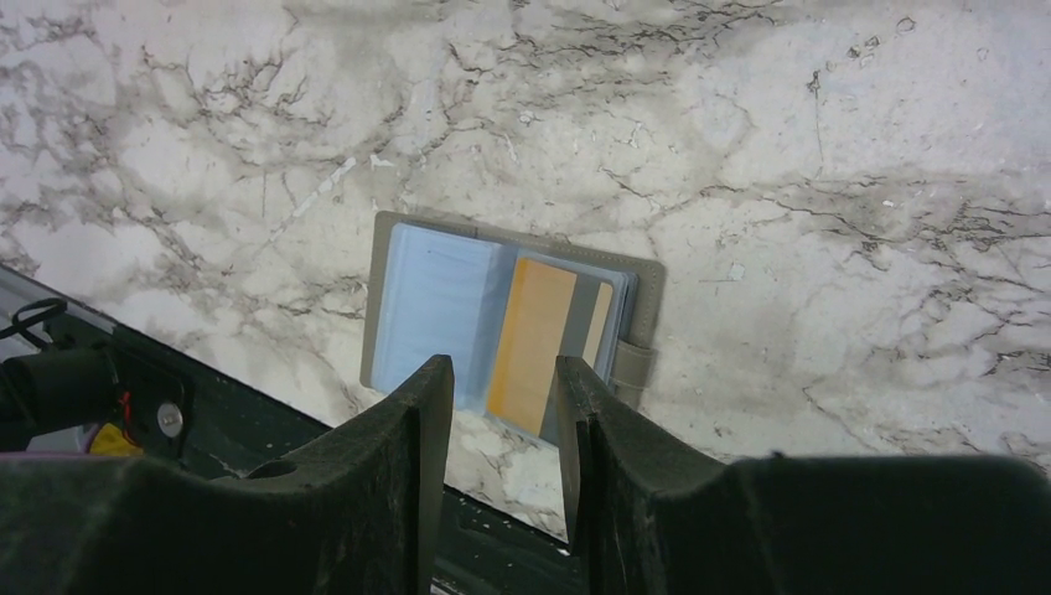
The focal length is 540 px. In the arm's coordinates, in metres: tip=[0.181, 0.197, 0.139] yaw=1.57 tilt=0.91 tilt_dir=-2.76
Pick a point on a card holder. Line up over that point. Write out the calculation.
Card holder: at (632, 353)
Where the gripper would land: (614, 328)
Gap right in the picture ≈ 0.007 m
Gap up in the picture ≈ -0.012 m
Picture right, in the arm's axes = (cos(yaw), sin(yaw)) = (cos(1.57), sin(1.57)) = (0.001, 1.000)
Picture up, in the arm's axes = (-sin(yaw), cos(yaw)) = (-1.000, 0.001)
Move = gap right × picture right + gap up × picture up = 0.007 × (0.001, 1.000) + (-0.012) × (-1.000, 0.001) = (0.012, 0.007) m
New position = tip + move = (0.181, 0.197) + (0.012, 0.007) = (0.193, 0.204) m
Distance to move = √(0.012² + 0.007²) = 0.014 m
Already lined up (within 0.02 m)? 0.014 < 0.02, so yes
